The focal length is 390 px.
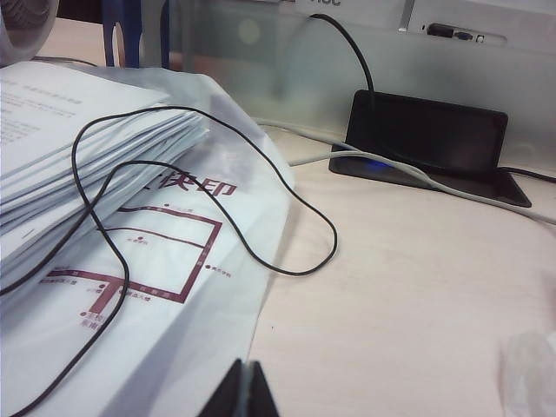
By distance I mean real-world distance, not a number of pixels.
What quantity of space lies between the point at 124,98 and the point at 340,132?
34.8cm

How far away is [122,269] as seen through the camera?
0.283 metres

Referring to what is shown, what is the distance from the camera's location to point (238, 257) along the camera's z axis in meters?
0.326

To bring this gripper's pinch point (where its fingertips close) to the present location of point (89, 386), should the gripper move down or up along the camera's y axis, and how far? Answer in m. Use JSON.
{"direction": "down", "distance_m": 0.059}

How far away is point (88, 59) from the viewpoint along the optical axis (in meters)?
0.787

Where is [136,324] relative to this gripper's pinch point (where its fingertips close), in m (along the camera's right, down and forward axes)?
(-0.085, 0.035, 0.156)

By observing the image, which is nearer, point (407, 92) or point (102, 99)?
point (102, 99)

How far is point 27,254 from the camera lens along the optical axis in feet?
0.809

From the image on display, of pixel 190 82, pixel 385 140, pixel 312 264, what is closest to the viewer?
pixel 312 264

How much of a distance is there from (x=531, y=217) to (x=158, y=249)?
0.435 meters

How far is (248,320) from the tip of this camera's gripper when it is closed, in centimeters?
20.3

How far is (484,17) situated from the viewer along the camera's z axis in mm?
662

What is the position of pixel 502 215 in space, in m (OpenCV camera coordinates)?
(0.263, 0.007, 0.480)

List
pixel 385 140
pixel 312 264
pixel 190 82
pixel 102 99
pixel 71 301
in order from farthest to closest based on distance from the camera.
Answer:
pixel 385 140 > pixel 190 82 > pixel 102 99 > pixel 312 264 > pixel 71 301

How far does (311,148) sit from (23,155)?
0.376 meters

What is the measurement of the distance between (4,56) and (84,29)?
0.606m

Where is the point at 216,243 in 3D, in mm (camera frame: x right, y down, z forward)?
(-57, 29, 329)

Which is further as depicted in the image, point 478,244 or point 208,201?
point 478,244

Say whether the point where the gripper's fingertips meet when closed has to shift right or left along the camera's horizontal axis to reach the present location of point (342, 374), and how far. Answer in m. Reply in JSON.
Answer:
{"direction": "right", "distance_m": 0.048}

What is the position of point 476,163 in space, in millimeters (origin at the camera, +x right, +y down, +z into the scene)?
(283, -68, 588)

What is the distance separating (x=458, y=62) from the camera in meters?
0.573

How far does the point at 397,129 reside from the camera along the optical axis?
0.591m

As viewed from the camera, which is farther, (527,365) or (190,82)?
(190,82)

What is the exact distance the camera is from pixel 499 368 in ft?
0.934

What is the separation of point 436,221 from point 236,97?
1.248ft

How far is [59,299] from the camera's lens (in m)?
0.254

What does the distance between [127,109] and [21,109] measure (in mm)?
91
